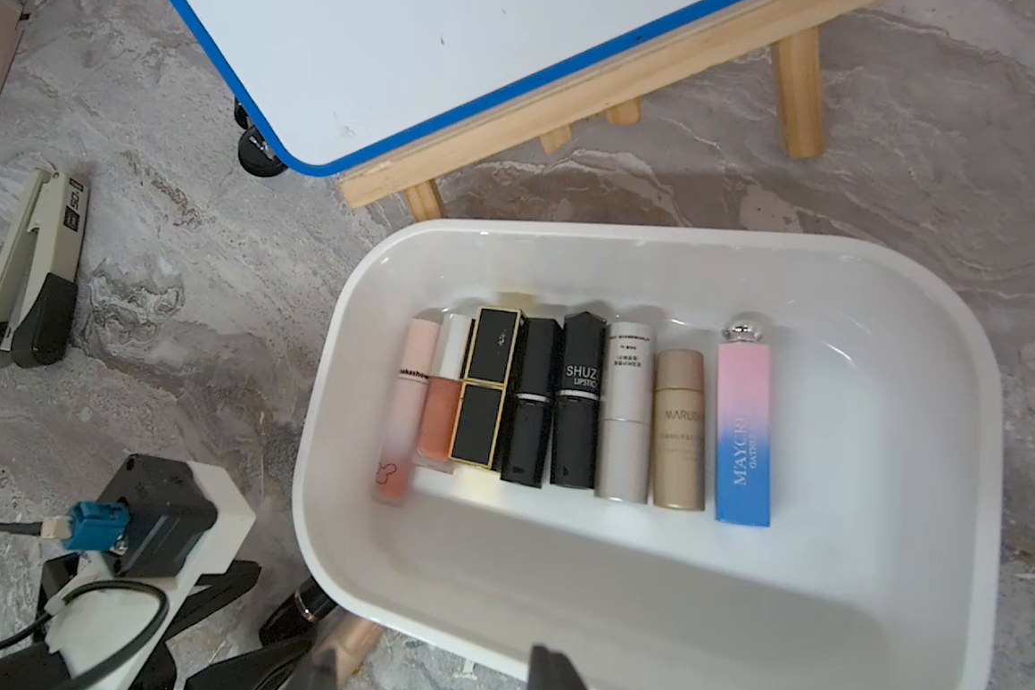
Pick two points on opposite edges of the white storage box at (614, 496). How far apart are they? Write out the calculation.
Physical span ≈ 24.3 cm
Opposite edges: (296, 473), (998, 525)
Span in the image = sqrt((998 - 296)^2 + (525 - 473)^2) = 704 px
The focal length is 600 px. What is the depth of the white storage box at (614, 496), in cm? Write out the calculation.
Depth = focal length * physical span / span in the image = 600 * 24.3 / 704 = 20.7 cm
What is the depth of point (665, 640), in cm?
25.2
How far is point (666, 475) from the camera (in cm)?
25.0
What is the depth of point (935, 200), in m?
0.26
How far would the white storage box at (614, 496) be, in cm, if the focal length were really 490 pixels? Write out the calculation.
Depth = focal length * physical span / span in the image = 490 * 24.3 / 704 = 16.9 cm
